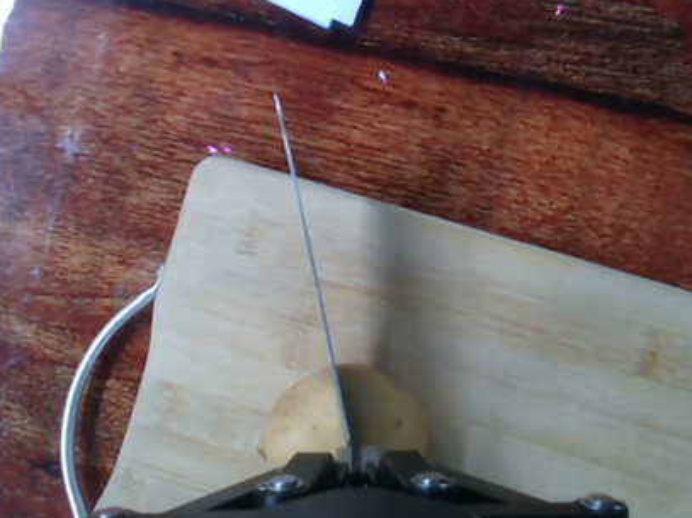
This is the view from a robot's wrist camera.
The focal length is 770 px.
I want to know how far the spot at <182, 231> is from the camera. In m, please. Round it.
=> 0.33 meters.
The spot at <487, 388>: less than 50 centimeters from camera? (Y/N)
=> Y
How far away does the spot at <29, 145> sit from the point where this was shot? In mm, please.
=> Around 347 millimeters.
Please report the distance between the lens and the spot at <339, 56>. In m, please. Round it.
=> Looks like 0.34 meters.
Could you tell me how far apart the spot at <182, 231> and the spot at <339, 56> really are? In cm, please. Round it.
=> roughly 10 centimeters
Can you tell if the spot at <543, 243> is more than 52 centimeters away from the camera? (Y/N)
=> N
